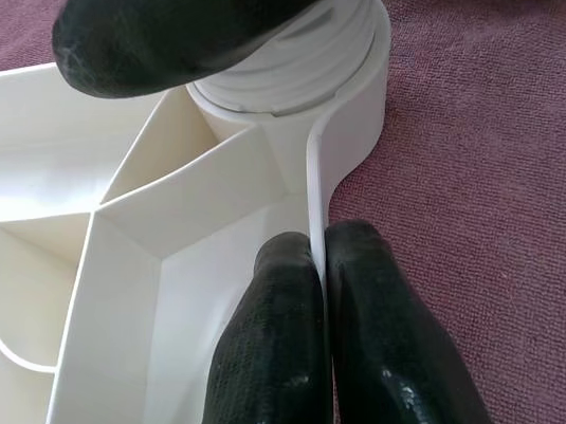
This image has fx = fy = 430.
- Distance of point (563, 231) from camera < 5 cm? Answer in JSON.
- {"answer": false}
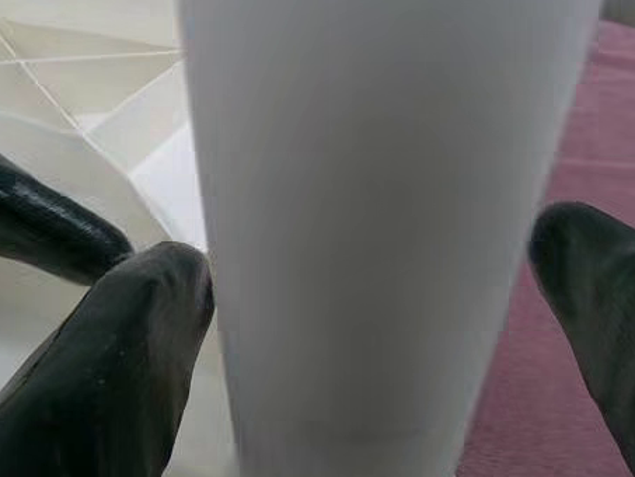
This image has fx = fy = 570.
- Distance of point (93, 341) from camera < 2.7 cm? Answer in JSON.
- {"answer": false}
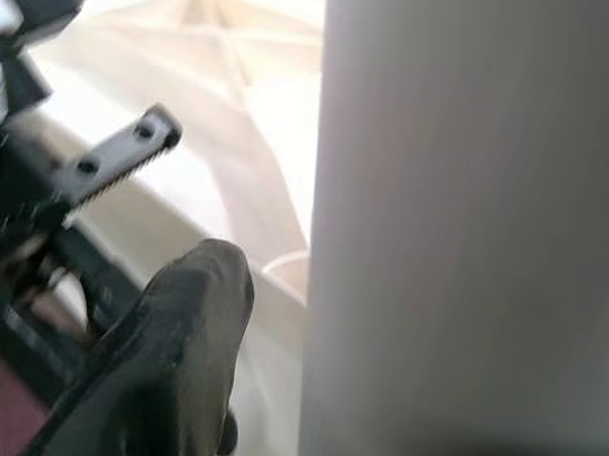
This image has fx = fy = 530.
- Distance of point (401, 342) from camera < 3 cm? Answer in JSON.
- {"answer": false}
